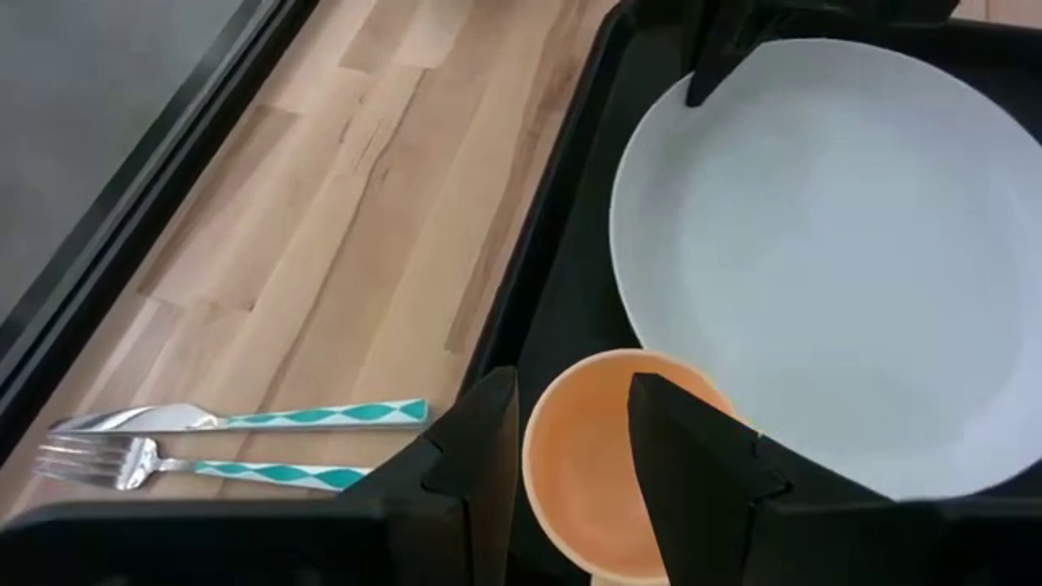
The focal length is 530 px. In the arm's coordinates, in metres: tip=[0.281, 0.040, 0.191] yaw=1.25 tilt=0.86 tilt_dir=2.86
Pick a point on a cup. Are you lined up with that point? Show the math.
Cup: pixel (577, 456)
Where the gripper would land, going straight down: (568, 491)
Offset right in the image ≈ 0.003 m
Offset up in the image ≈ 0.015 m
Image right, in the arm's axes = (cos(yaw), sin(yaw)) = (cos(1.25), sin(1.25)) = (0.315, 0.949)
Image up, in the arm's axes = (-sin(yaw), cos(yaw)) = (-0.949, 0.315)
Move = offset right × image right + offset up × image up = 0.003 × (0.315, 0.949) + 0.015 × (-0.949, 0.315) = (-0.013, 0.008) m
Target = tip + move = (0.281, 0.040) + (-0.013, 0.008) = (0.268, 0.048) m
Distance to move = √((-0.013)² + 0.008²) = 0.015 m
Lined up (within 0.02 m)? 0.015 < 0.02, so yes
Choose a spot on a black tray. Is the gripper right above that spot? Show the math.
Black tray: pixel (49, 326)
Where the gripper would land, going straight down: (568, 491)
Offset right in the image ≈ -0.320 m
Offset up in the image ≈ 0.110 m
Image right, in the arm's axes = (cos(yaw), sin(yaw)) = (cos(1.25), sin(1.25)) = (0.315, 0.949)
Image up, in the arm's axes = (-sin(yaw), cos(yaw)) = (-0.949, 0.315)
Move = offset right × image right + offset up × image up = -0.320 × (0.315, 0.949) + 0.110 × (-0.949, 0.315) = (-0.205, -0.269) m
Target = tip + move = (0.281, 0.040) + (-0.205, -0.269) = (0.076, -0.229) m
Distance to move = √((-0.205)² + (-0.269)²) = 0.338 m
Lined up (within 0.02 m)? 0.338 ≥ 0.02, so no
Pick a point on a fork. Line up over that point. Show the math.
Fork: pixel (103, 461)
Where the gripper would land, going straight down: (568, 491)
Offset right in the image ≈ -0.266 m
Offset up in the image ≈ 0.030 m
Image right, in the arm's axes = (cos(yaw), sin(yaw)) = (cos(1.25), sin(1.25)) = (0.315, 0.949)
Image up, in the arm's axes = (-sin(yaw), cos(yaw)) = (-0.949, 0.315)
Move = offset right × image right + offset up × image up = -0.266 × (0.315, 0.949) + 0.030 × (-0.949, 0.315) = (-0.112, -0.243) m
Target = tip + move = (0.281, 0.040) + (-0.112, -0.243) = (0.169, -0.203) m
Distance to move = √((-0.112)² + (-0.243)²) = 0.268 m
Lined up already (within 0.02 m)? 0.268 ≥ 0.02, so no
